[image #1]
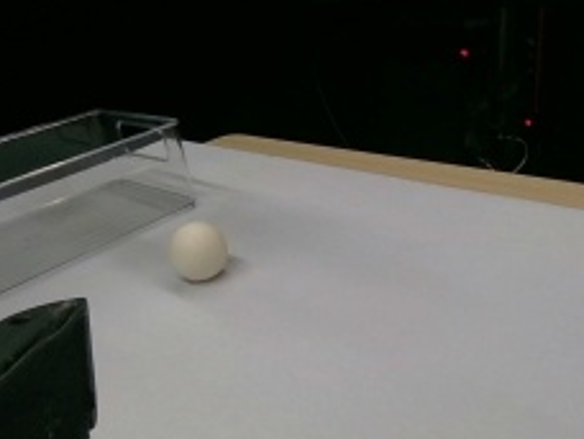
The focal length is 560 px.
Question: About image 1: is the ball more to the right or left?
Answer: Left.

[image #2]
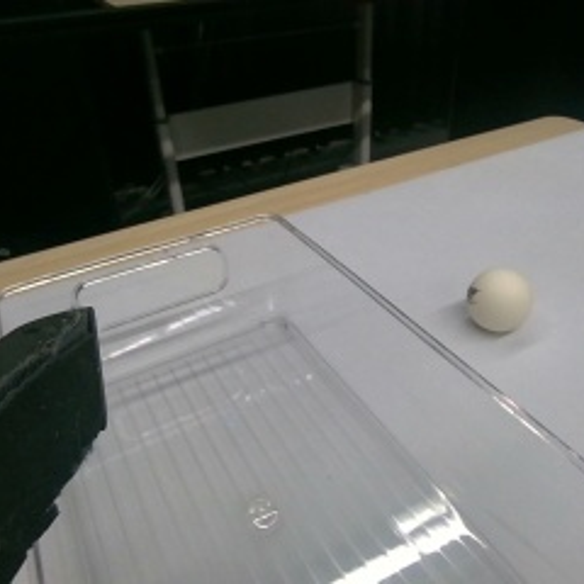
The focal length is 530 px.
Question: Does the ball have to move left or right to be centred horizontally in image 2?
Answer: Left.

